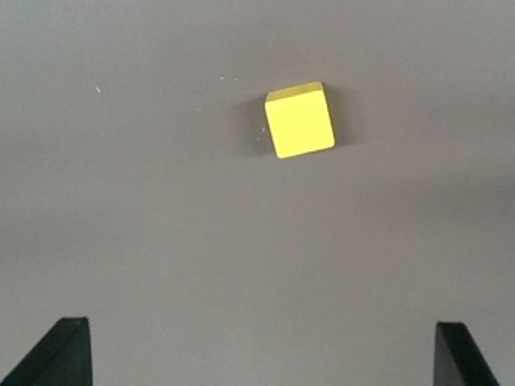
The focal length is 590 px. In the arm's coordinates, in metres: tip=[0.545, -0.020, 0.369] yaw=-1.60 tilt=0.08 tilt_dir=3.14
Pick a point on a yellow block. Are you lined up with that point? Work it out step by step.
Yellow block: pixel (297, 112)
Spot straight below the gripper: (288, 118)
Gap right in the image ≈ 0.008 m
Gap up in the image ≈ 0.005 m
Image right, in the arm's axes = (cos(yaw), sin(yaw)) = (cos(-1.60), sin(-1.60)) = (-0.029, -1.000)
Image up, in the arm's axes = (-sin(yaw), cos(yaw)) = (1.000, -0.029)
Move = gap right × image right + gap up × image up = 0.008 × (-0.029, -1.000) + 0.005 × (1.000, -0.029) = (0.005, -0.008) m
Goal = tip + move = (0.545, -0.020) + (0.005, -0.008) = (0.550, -0.028) m
Distance to move = √(0.005² + (-0.008)²) = 0.009 m
Lined up (within 0.02 m)? 0.009 < 0.02, so yes
